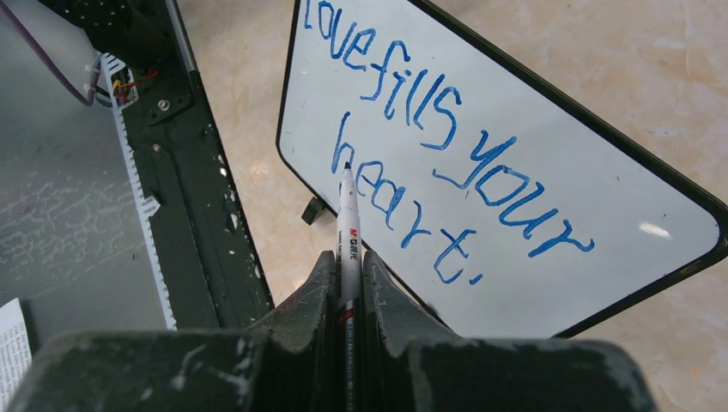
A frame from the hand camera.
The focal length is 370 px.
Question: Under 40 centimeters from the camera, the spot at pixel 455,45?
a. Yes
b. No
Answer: a.

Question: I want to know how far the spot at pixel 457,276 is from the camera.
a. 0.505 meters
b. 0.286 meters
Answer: b.

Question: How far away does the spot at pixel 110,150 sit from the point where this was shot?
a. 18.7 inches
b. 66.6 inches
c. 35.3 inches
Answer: a.

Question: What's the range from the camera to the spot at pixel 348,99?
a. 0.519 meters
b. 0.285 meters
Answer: b.

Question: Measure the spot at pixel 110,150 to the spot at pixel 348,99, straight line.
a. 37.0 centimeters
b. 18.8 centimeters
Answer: a.

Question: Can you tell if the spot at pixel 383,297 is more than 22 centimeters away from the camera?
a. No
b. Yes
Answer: a.

